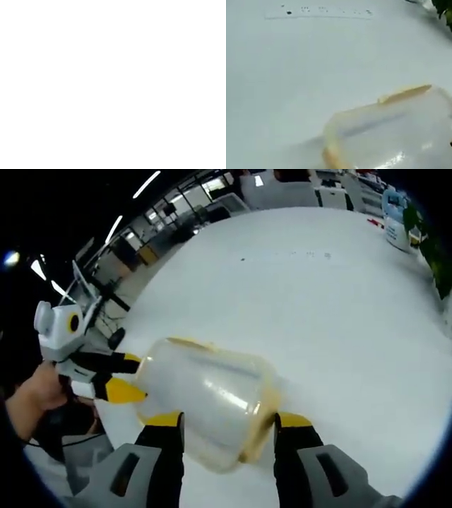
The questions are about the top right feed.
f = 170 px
farther from camera: the spot at pixel x=286, y=144 than the spot at pixel x=249, y=26?
Answer: Nope.
From where the camera sits, does the spot at pixel x=394, y=88 lie nearer than the spot at pixel x=322, y=18?
Answer: Yep.
For my depth test, please say which of the spot at pixel x=386, y=60 and the spot at pixel x=418, y=31 is the farther object. Answer in a sentence.
Answer: The farther one is the spot at pixel x=418, y=31.
